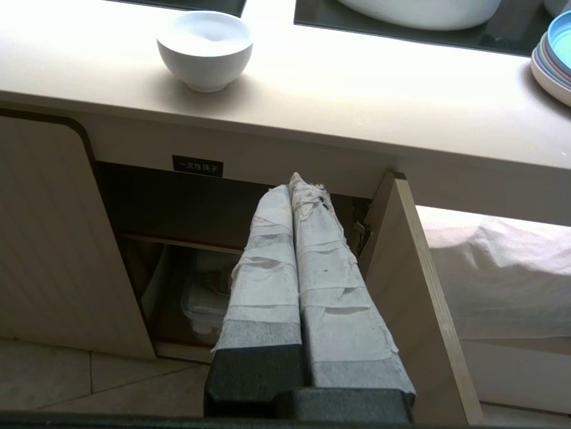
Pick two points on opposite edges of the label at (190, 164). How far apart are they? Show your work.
Real size ≈ 6.7 cm
Edge pixels: (173, 162), (222, 169)
Size in the image = √((222 − 173)² + (169 − 162)²) = 49 px
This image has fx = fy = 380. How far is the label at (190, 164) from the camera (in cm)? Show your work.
Distance = focal length × real size / size in the image = 380 × 6.7 / 49 = 52.0 cm
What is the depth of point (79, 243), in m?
0.661
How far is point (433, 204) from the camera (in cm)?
50.5
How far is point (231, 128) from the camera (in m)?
0.441
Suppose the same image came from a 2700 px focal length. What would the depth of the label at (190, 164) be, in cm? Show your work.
Distance = focal length × real size / size in the image = 2700 × 6.7 / 49 = 369.2 cm
